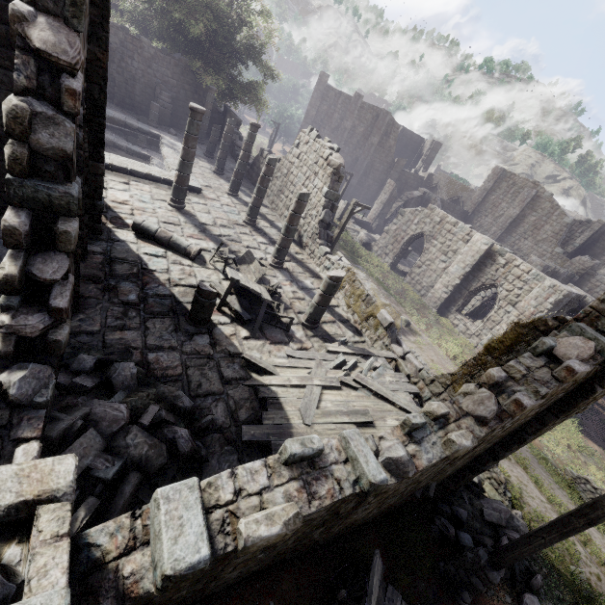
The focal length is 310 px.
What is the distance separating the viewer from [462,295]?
69.1 feet

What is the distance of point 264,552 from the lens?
4.36m

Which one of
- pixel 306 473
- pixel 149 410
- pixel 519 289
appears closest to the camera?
pixel 306 473

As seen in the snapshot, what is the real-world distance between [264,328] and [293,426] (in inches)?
143

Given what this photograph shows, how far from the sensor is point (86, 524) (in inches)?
156

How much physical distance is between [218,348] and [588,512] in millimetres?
8188

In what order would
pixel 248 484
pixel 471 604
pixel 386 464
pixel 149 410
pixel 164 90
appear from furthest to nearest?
pixel 164 90 → pixel 471 604 → pixel 149 410 → pixel 386 464 → pixel 248 484

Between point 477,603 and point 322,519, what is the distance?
19.6ft

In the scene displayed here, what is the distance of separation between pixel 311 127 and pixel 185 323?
1289cm

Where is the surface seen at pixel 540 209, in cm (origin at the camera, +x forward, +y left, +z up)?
(3447, -2672, 1042)

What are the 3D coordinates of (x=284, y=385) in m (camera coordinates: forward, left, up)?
(7.70, 0.45, -2.09)

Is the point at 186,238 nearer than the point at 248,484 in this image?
No

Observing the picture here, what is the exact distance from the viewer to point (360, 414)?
23.6 feet

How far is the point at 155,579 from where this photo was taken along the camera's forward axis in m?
2.99

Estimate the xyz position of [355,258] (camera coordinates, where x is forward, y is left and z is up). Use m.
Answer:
(24.20, -4.12, 3.44)

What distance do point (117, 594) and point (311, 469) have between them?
2306mm

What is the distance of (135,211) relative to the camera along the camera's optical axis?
1171 centimetres

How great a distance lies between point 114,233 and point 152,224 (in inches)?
47.1

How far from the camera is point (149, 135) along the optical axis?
795 inches

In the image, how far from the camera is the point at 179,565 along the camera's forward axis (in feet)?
9.68

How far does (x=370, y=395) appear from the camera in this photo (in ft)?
26.4

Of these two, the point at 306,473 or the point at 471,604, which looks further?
the point at 471,604

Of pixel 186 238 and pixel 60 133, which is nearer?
pixel 60 133
